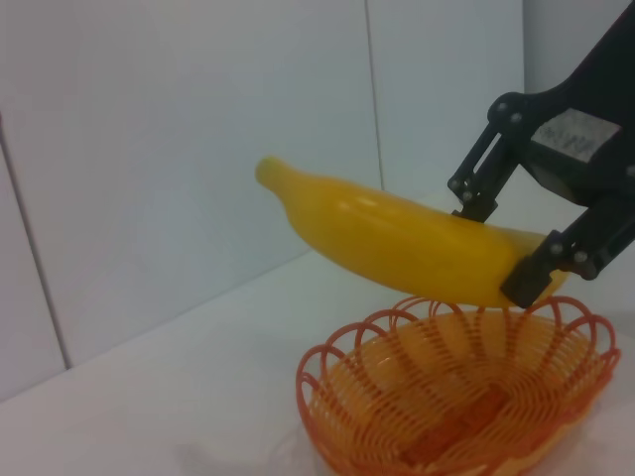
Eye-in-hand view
Based on this photo, what's the distance between the surface at [88, 283] and the surface at [208, 84]? Tell me briefly.
Answer:
0.183 meters or so.
Give me the depth of the surface at [208, 84]. Tell me briefly.
Answer:
About 0.493 meters.
Say which is more distant from the camera: the pale wall at [180, 149] or the basket at [466, 398]. Answer in a sentence.
Answer:
The pale wall is the farther one.
